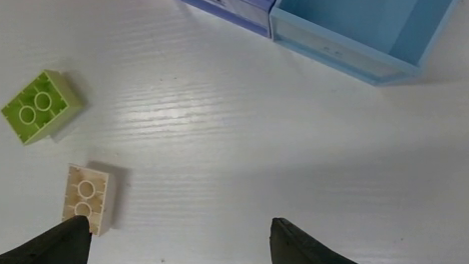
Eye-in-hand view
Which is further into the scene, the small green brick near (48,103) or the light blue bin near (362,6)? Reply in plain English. That's the small green brick.
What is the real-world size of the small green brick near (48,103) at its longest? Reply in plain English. It measures roughly 2.0 inches.
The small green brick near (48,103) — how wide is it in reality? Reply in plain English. 1.4 inches
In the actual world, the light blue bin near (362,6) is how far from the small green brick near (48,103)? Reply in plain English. It comes to 8.6 inches.
